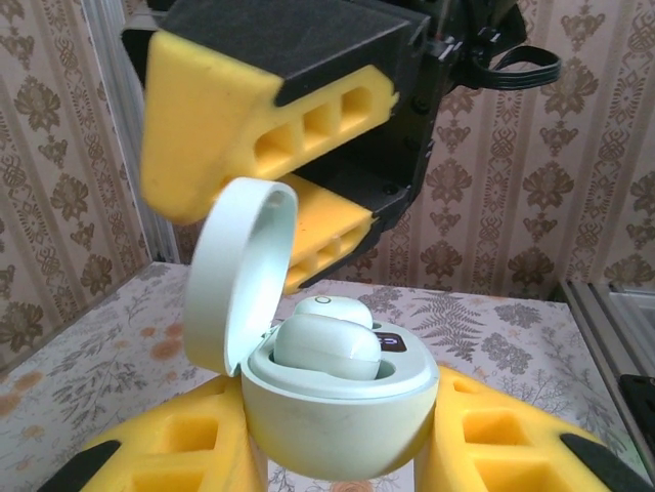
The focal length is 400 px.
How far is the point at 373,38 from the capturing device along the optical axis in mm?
85

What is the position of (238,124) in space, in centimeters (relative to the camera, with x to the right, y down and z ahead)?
(-1.8, -2.4, 8.0)

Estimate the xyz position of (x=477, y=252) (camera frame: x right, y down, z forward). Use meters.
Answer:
(0.239, 0.010, 0.650)

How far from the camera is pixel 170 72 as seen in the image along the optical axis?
0.275 ft

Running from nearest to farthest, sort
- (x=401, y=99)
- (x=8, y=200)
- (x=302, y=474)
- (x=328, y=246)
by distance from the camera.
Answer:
(x=302, y=474) → (x=401, y=99) → (x=328, y=246) → (x=8, y=200)

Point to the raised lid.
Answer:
(241, 277)

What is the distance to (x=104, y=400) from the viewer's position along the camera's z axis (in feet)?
1.478

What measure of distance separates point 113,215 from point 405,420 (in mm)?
744

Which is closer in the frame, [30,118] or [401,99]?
[401,99]

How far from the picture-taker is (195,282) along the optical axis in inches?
2.46

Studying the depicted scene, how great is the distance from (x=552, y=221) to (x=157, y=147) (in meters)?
0.632

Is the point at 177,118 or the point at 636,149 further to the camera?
the point at 636,149

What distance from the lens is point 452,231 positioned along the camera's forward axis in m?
0.644

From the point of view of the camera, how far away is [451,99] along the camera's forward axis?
0.560 m

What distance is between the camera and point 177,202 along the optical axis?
0.088m

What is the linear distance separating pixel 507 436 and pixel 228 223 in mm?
59

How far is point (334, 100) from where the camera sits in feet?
0.295

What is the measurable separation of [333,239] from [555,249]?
591 millimetres
